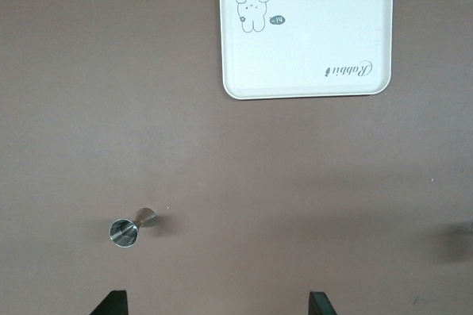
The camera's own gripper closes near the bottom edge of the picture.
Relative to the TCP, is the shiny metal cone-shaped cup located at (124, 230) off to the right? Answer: No.
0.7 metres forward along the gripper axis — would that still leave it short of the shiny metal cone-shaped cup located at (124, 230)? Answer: No.
